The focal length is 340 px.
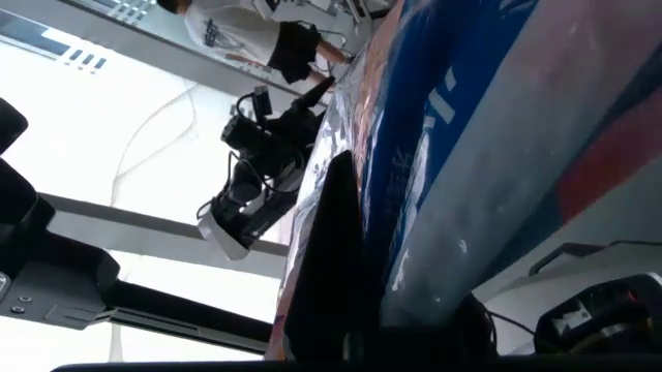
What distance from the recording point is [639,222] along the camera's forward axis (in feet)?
3.033

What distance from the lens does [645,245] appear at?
2.861 ft
